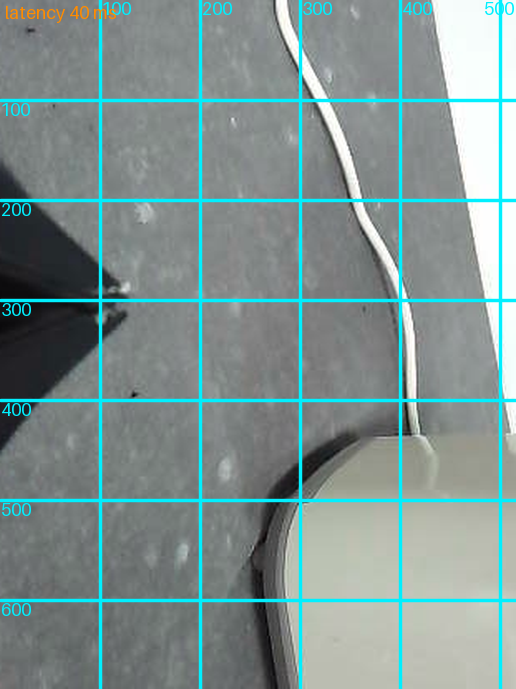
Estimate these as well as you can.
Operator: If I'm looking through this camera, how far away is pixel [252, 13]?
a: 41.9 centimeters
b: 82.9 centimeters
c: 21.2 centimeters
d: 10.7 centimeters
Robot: a
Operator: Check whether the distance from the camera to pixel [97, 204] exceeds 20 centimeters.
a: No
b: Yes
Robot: b
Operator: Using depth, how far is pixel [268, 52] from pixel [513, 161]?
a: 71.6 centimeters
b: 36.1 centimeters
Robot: b
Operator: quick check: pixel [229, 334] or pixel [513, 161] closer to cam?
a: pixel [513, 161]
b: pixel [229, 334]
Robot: b
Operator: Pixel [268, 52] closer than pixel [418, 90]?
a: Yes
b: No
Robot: a
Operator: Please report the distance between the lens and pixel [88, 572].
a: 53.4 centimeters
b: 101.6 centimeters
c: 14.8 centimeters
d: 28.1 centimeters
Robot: d
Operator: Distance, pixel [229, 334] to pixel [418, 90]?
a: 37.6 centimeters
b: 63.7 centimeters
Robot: a
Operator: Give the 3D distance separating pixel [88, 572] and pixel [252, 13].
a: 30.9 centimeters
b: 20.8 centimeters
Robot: a
